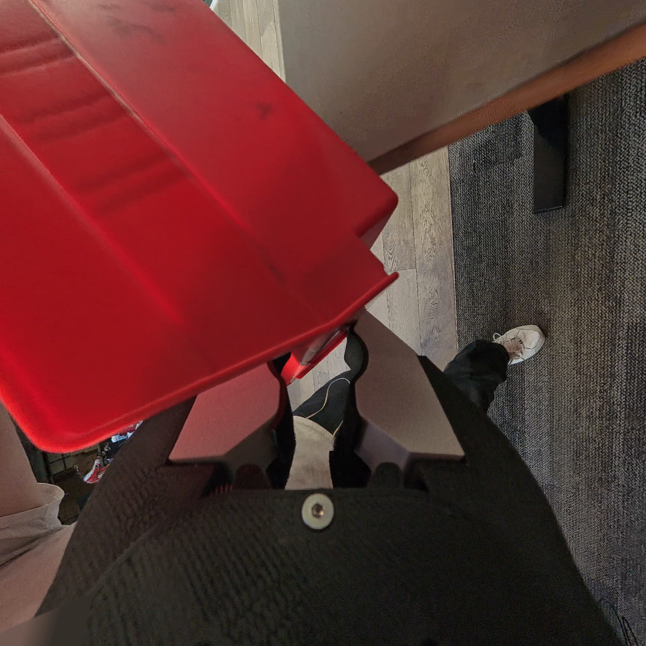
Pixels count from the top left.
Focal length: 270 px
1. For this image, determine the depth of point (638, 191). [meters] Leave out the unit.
0.764
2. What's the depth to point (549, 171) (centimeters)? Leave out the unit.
87.2
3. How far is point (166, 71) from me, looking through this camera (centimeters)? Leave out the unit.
8.9
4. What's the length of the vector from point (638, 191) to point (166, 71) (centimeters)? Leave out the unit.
119.4
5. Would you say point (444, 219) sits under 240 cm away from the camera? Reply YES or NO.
YES
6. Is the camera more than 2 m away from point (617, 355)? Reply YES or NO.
NO
